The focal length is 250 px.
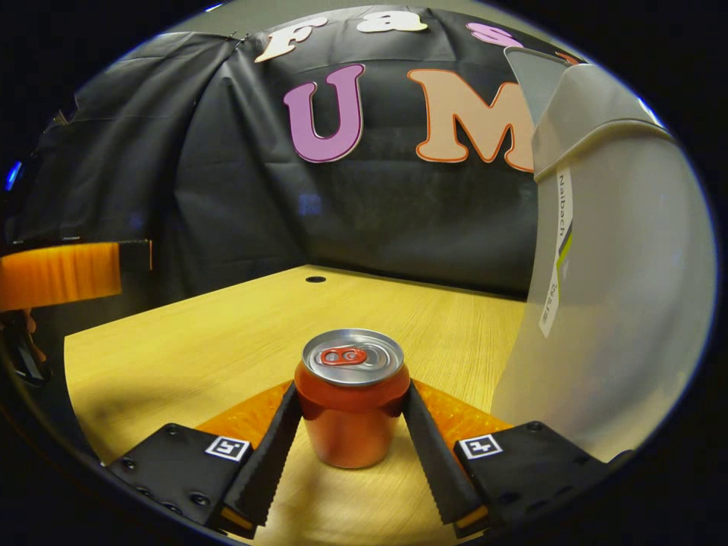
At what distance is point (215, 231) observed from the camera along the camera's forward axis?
63.6 cm

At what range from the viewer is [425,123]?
43.1 centimetres

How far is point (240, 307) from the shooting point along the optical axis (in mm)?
449

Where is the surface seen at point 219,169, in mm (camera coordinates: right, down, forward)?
(-432, -362, 569)

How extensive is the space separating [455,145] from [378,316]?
0.450 meters

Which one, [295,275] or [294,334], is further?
[295,275]

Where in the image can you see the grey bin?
(620, 304)

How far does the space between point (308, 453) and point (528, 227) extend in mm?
619

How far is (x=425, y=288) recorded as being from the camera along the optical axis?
1.975 ft

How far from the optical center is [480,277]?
55.6 cm

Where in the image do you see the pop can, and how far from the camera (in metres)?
(353, 409), 0.096 metres

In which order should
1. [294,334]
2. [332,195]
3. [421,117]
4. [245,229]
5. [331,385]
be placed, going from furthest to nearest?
[245,229], [332,195], [421,117], [294,334], [331,385]

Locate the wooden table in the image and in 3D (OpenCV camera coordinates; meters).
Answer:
(210,340), at (-0.239, 0.118, 0.305)

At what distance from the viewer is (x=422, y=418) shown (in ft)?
0.306

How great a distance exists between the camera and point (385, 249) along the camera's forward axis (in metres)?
0.631

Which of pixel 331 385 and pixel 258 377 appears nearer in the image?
pixel 331 385

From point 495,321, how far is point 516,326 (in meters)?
0.044

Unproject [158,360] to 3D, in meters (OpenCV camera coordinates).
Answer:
(-0.290, 0.138, 0.224)

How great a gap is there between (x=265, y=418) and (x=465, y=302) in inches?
20.02

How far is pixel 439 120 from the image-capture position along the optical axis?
0.416 metres
